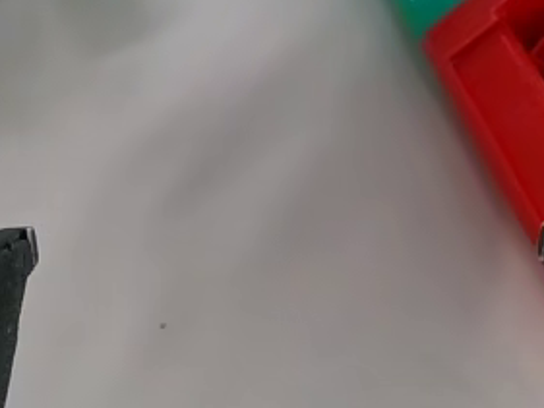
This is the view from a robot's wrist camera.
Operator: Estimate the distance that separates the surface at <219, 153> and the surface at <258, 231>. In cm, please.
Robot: roughly 3 cm
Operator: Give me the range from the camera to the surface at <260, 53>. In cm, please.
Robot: Approximately 29 cm.
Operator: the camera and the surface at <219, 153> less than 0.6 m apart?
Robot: Yes.
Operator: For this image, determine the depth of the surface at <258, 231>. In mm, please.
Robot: About 248 mm.
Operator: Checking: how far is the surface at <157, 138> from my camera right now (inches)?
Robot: Approximately 10 in.
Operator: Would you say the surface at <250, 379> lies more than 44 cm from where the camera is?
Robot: No.
